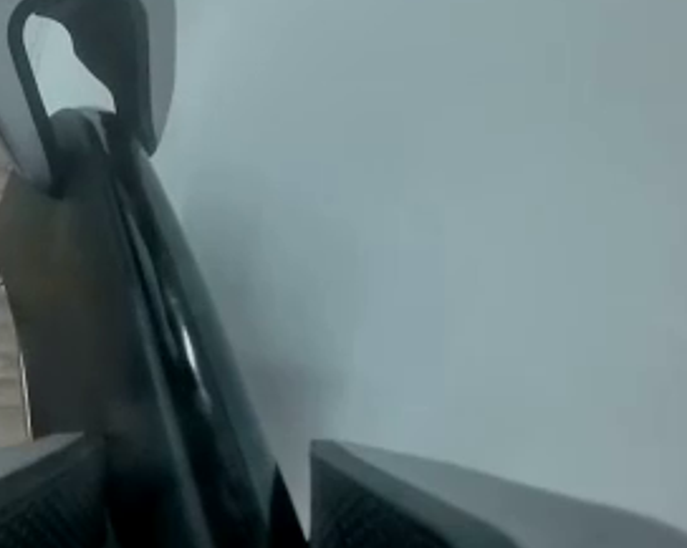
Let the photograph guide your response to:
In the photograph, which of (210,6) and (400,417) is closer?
(400,417)

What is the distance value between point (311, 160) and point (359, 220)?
51 millimetres

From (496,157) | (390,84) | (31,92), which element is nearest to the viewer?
(31,92)

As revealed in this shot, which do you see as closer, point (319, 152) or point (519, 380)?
point (519, 380)

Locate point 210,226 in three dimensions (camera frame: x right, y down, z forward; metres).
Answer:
(-0.097, -0.036, 0.270)

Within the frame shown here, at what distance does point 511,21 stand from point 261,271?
0.609ft

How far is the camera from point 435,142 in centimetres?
17.4

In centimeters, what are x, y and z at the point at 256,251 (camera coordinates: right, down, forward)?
(-5.4, -1.4, 23.9)

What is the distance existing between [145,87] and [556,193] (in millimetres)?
182

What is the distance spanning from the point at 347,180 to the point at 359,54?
0.238 feet

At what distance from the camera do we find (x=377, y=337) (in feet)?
0.61

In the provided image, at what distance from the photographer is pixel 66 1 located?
0.379 ft

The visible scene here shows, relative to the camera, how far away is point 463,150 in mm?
166

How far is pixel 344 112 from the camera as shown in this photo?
0.20 metres

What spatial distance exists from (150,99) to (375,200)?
12.2 centimetres

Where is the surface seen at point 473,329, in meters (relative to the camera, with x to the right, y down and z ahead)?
(0.052, 0.022, 0.159)

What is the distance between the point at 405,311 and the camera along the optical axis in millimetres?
178

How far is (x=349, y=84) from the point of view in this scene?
0.666 ft

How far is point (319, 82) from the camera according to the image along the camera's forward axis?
0.707 ft

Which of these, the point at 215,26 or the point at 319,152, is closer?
the point at 319,152

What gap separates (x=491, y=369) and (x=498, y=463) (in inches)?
1.44

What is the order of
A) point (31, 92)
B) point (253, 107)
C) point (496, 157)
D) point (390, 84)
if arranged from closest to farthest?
1. point (31, 92)
2. point (496, 157)
3. point (390, 84)
4. point (253, 107)

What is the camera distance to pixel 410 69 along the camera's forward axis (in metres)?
0.18
